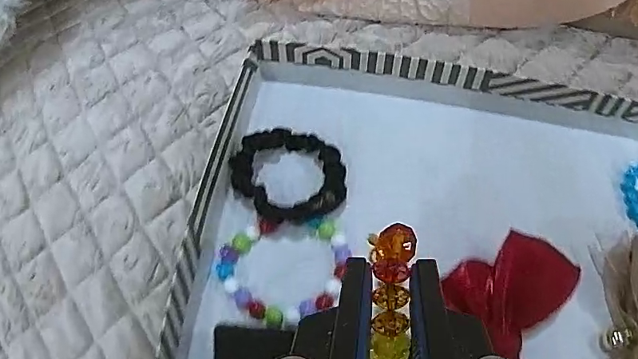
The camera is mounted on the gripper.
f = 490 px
the black scrunchie, width
Measure in centimetres. Reply in plain English.
Answer: Around 6.6 cm, I'd say.
Find the real distance, not the image one, between the red satin bow at <528, 283> and the black scrunchie at <333, 193>. Measure in centimetres. Reply in plain English.
Answer: Somewhere around 11.5 cm.
Depth of the red satin bow from the viewer? Measure in centimetres. Reply in plain English.
Answer: Estimated at 24.0 cm.
